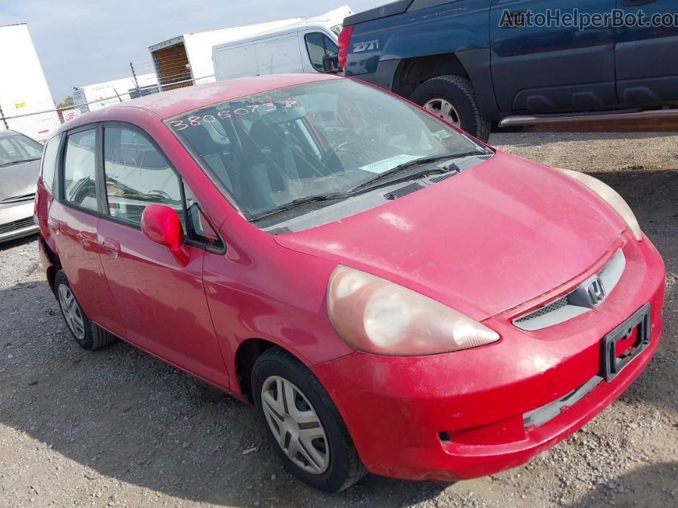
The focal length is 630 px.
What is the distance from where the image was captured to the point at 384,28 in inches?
243

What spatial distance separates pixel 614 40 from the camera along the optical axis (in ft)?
15.2

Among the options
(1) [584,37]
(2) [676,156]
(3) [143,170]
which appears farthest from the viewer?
(2) [676,156]

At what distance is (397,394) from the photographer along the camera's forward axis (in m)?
2.13

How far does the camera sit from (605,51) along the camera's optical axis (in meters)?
4.71

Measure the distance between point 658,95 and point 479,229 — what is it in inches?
113

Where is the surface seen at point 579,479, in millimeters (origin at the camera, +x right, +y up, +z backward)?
(941, -885, -2461)

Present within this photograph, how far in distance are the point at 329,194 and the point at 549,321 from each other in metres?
1.15

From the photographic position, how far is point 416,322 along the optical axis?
2.19m

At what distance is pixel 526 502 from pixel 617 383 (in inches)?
22.8

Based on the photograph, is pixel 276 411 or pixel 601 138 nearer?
pixel 276 411

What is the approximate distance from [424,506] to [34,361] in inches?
136

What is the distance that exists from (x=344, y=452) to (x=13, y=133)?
9.42 m

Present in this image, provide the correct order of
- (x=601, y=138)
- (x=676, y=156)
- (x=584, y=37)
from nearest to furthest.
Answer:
(x=584, y=37) → (x=676, y=156) → (x=601, y=138)

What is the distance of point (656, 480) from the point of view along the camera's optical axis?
2.38m

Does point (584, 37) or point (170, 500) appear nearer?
point (170, 500)

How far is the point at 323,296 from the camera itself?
2318 millimetres

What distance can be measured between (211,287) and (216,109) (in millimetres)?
1039

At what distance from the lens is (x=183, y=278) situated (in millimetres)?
2932

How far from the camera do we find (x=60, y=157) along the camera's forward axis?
425cm

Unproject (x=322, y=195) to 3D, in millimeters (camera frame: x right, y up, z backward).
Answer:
(-78, 270, -2903)

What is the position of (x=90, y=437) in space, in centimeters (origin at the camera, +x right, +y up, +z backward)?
(-140, -104, -352)

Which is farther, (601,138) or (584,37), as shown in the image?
(601,138)
